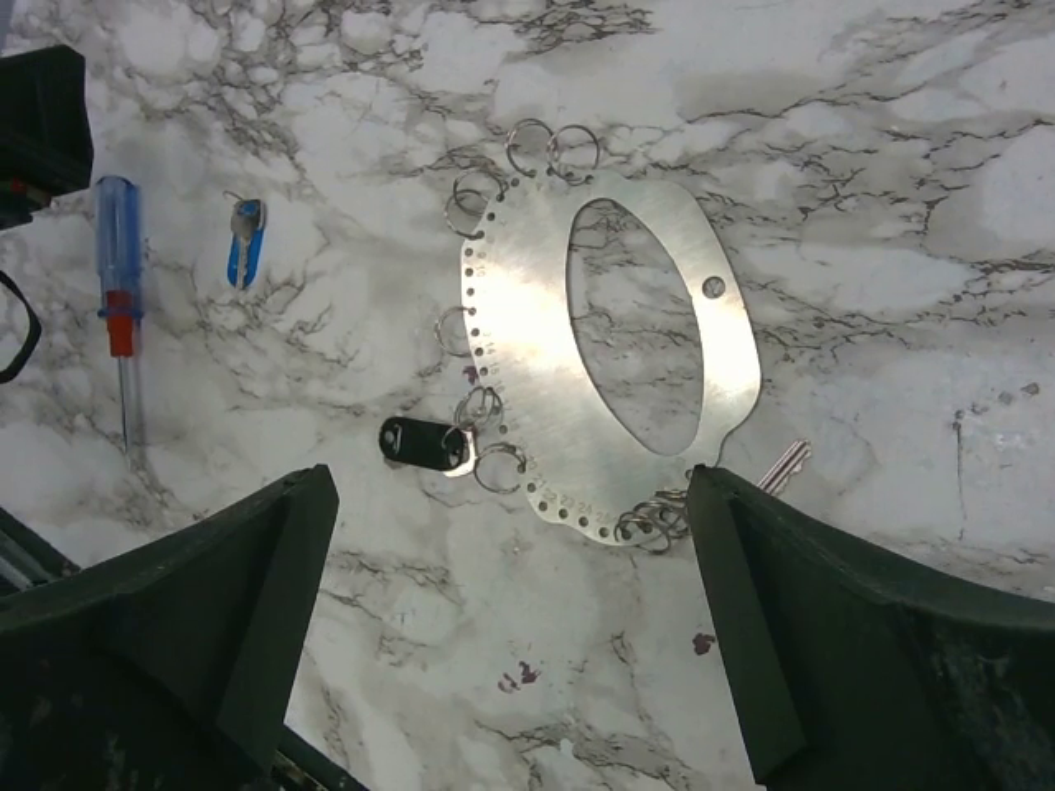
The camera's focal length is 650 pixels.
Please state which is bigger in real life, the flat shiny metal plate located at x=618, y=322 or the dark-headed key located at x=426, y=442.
The flat shiny metal plate.
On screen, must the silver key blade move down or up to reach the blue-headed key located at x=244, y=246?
Up.
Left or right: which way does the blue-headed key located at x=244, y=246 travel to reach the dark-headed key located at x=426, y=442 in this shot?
Right.
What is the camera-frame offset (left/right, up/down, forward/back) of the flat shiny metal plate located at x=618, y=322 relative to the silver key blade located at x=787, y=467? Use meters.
0.059 meters left, then 0.058 meters up, then 0.033 meters forward.
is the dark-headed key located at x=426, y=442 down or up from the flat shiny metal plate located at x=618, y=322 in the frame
Down.
